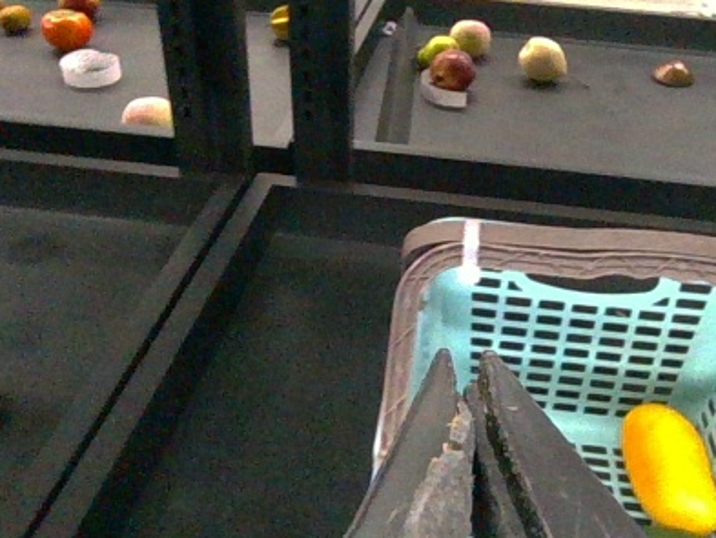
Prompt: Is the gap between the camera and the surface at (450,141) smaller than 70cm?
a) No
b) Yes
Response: a

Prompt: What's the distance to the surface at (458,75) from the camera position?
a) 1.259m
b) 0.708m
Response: a

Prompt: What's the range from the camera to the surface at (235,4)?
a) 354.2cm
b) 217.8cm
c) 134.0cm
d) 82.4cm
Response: d

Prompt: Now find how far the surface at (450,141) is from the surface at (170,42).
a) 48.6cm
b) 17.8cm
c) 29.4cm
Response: a

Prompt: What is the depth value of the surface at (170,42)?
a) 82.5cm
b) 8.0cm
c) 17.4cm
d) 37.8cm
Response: a

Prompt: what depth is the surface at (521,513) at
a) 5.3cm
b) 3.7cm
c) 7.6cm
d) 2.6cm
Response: c

